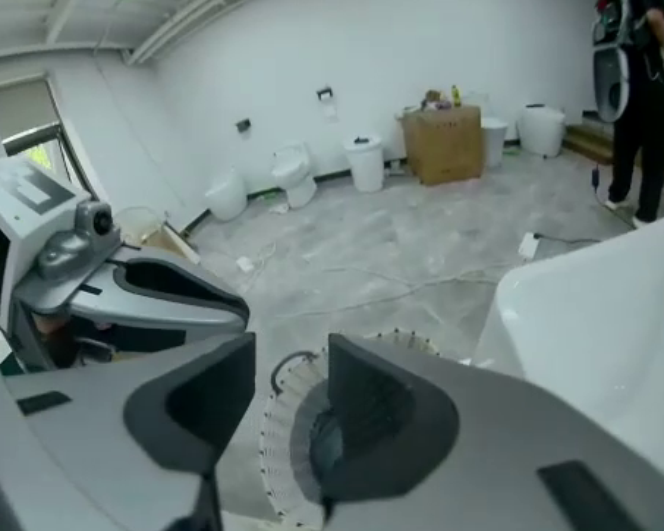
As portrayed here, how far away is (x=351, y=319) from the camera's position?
1096 millimetres

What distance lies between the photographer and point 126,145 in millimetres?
1584

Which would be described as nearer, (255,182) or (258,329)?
(258,329)

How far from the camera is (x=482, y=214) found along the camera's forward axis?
4.675 ft

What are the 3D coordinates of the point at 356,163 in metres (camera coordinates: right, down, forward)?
(0.260, -0.960, 1.984)

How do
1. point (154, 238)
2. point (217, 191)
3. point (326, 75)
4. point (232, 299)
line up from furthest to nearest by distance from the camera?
point (217, 191) > point (326, 75) > point (154, 238) > point (232, 299)

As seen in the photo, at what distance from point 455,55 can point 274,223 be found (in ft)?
8.78

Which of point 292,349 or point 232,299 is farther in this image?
point 292,349

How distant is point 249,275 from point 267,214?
40.07 inches

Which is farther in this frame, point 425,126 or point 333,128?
point 333,128

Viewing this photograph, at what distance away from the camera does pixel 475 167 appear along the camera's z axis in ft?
5.82

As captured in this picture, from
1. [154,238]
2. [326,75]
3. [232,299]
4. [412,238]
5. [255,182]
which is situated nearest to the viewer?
[232,299]

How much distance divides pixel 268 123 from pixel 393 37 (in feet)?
5.68

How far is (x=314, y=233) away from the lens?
1788mm

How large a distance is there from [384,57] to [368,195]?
1532mm

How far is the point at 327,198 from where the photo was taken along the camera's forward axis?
88.90 inches

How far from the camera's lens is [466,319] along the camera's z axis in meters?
0.94

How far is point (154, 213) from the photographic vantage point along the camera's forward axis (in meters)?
2.04

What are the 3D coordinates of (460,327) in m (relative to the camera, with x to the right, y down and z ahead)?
(0.554, 0.276, 0.915)

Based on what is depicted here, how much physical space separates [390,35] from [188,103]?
8.578 feet

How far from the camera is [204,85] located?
6.238 feet

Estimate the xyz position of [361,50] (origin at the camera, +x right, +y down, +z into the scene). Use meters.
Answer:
(0.407, -2.206, 1.697)

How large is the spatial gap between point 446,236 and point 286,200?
71.95 inches
